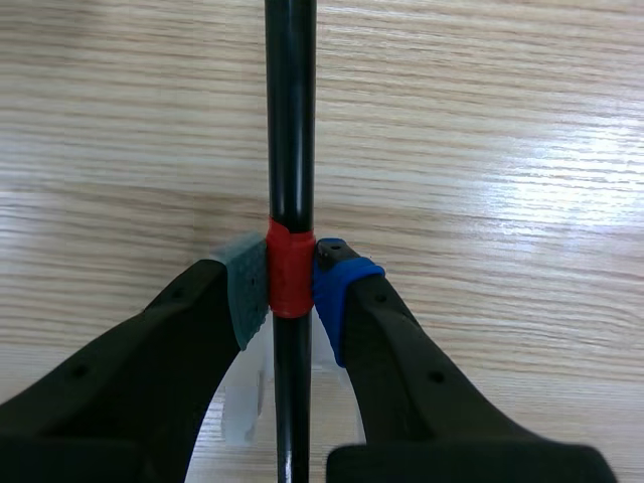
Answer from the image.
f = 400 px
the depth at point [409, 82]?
I'd say 14.5 cm.
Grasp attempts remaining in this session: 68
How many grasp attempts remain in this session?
There are 68 grasp attempts remaining in this session.
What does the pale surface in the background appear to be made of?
Wood or wood-effect laminate
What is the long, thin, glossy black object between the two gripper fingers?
It is a black rod with a red band around it.
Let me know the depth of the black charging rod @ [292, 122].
Estimated at 9.5 cm.
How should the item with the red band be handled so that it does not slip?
It should be held firmly and evenly at the red band.
